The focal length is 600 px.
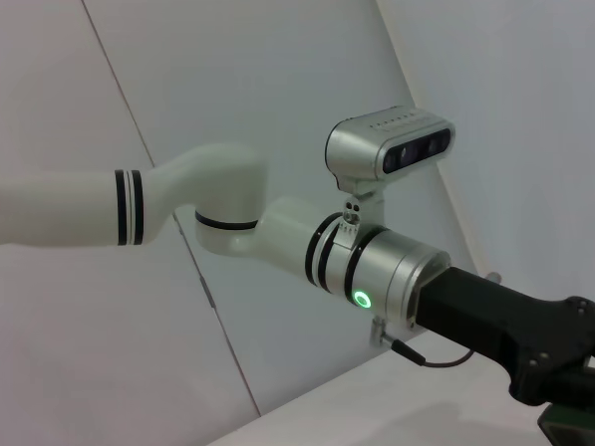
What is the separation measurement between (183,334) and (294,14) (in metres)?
0.482

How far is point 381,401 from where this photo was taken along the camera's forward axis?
29.95 inches

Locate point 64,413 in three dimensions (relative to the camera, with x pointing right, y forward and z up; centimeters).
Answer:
(-29.5, 77.4, -24.2)

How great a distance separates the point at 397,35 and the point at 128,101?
408 mm

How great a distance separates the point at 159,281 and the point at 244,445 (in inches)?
9.54

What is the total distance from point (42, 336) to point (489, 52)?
2.241 feet

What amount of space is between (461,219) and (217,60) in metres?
0.450

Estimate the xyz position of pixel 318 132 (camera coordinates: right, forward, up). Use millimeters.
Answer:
(31, 894, 134)

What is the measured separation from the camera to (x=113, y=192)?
1.516 ft

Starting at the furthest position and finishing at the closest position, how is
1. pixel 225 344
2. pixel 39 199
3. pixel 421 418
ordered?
pixel 225 344
pixel 421 418
pixel 39 199

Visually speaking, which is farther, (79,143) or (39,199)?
(79,143)

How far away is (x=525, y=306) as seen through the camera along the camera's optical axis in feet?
1.331

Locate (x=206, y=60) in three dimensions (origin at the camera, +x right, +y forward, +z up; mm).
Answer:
(-125, 839, 225)

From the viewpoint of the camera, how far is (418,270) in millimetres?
428

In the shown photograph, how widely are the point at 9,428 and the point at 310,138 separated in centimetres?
54.8

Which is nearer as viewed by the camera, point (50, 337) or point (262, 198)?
point (262, 198)

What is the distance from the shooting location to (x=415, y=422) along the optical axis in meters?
0.677

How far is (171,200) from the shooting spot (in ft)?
1.596

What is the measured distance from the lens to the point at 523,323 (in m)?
0.393

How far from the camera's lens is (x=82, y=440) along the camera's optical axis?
2.572 ft

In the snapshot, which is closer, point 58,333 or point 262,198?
point 262,198

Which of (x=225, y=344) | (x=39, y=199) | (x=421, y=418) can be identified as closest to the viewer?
(x=39, y=199)

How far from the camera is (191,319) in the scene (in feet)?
2.730
